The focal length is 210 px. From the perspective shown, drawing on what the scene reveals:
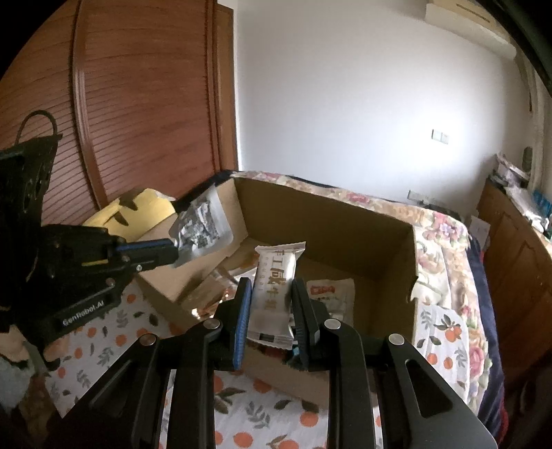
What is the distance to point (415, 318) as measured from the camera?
0.137 metres

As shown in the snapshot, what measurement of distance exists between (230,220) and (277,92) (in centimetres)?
181.1

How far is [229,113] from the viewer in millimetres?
1833

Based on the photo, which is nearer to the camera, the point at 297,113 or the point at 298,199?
the point at 298,199

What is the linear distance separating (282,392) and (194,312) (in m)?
0.151

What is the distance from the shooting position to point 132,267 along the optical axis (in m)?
0.130

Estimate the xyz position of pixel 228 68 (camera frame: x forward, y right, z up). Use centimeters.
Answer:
(156.2, -39.3, 150.5)

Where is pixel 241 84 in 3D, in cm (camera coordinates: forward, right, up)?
(177.1, -29.4, 144.6)

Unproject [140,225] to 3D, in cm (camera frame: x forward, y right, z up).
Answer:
(54.8, -38.7, 1.0)

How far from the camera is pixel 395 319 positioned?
0.178m

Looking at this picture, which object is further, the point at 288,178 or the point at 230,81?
the point at 230,81

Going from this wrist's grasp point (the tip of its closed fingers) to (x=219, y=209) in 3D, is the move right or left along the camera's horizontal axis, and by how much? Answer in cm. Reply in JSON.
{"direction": "left", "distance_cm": 4.5}

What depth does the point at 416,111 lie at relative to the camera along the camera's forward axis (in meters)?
1.218

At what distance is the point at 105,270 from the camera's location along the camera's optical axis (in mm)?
108

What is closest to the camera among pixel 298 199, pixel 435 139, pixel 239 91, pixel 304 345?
pixel 304 345

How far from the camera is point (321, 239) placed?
1.102 feet

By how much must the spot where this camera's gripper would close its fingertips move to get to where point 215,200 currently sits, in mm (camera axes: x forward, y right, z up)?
(53, -49, 61)

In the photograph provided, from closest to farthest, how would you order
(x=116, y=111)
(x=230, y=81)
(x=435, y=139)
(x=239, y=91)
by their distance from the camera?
(x=116, y=111)
(x=435, y=139)
(x=230, y=81)
(x=239, y=91)

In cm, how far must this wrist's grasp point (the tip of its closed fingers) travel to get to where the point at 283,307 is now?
2.2

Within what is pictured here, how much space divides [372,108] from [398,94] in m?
0.278

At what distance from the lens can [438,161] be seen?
4.372ft

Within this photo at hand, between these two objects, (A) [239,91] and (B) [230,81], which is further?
(A) [239,91]

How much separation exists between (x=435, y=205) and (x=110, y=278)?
7.178 ft

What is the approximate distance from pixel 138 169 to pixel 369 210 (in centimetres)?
83.2

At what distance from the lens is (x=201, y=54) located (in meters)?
0.751

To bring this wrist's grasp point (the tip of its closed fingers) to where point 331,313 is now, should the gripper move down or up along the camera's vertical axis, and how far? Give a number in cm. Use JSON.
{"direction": "down", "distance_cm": 7.8}

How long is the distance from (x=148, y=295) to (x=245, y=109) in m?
2.134
